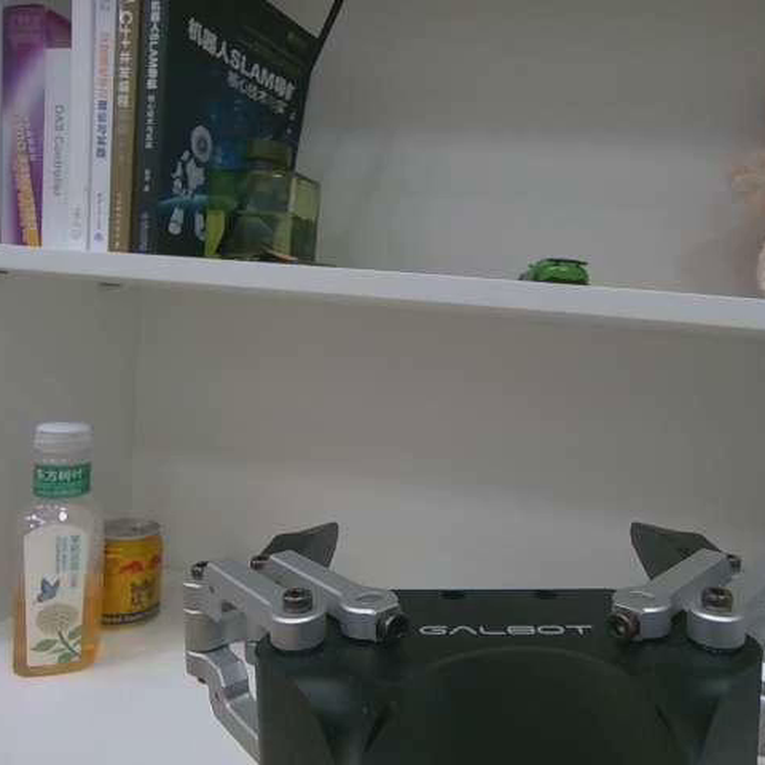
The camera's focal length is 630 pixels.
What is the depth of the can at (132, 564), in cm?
59.9
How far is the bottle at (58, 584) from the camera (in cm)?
51.2
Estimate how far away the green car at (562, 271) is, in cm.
48.2
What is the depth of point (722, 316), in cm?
37.6
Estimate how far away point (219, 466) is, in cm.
71.3
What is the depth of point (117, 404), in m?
0.700
